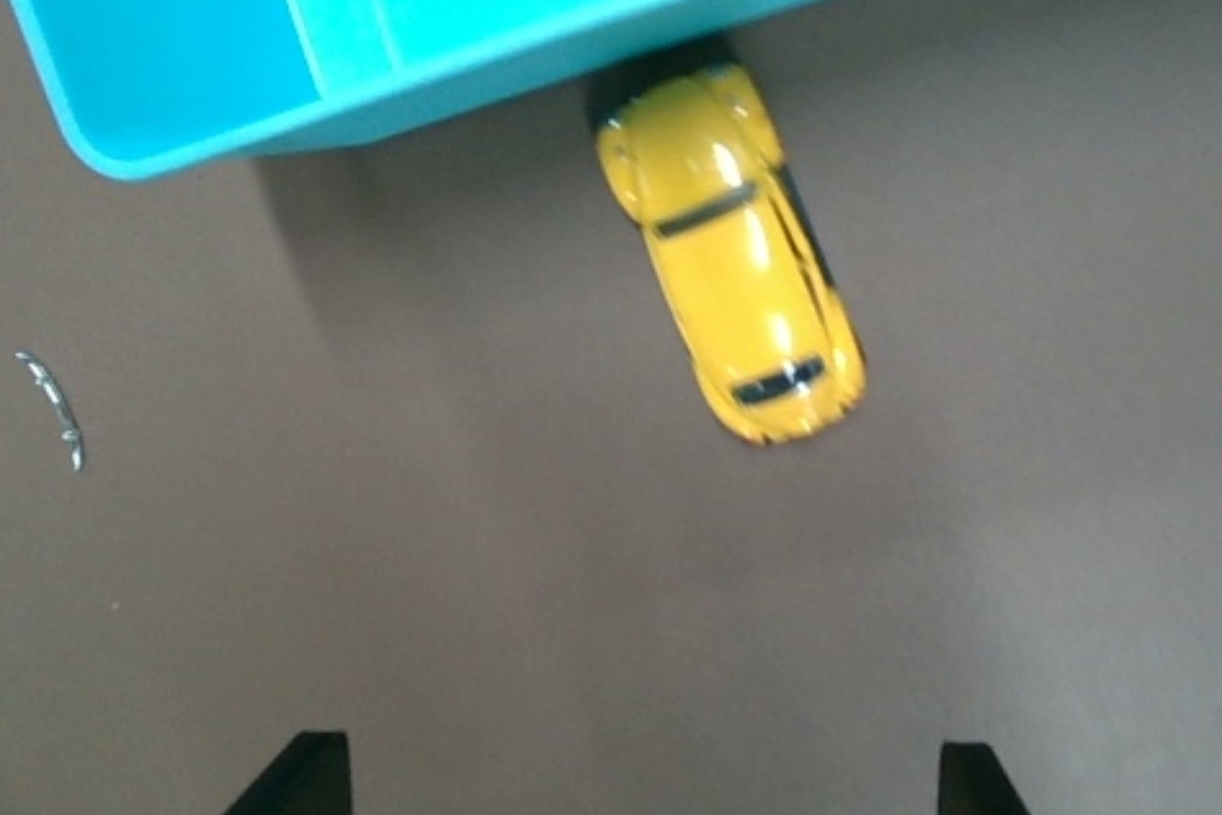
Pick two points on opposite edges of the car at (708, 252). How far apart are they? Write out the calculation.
True size: about 4.3 cm
Edges: (656, 274), (805, 214)
Apparent size = sqrt((805 - 656)^2 + (274 - 214)^2) = 161 px
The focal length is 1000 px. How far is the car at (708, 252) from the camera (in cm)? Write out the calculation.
Distance from the camera = focal length * true size / apparent size = 1000 * 4.3 / 161 = 26.7 cm
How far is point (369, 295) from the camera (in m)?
0.311
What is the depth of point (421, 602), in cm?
33.3
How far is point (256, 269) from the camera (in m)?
0.313
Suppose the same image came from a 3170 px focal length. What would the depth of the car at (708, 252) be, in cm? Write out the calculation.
Distance from the camera = focal length * true size / apparent size = 3170 * 4.3 / 161 = 84.7 cm
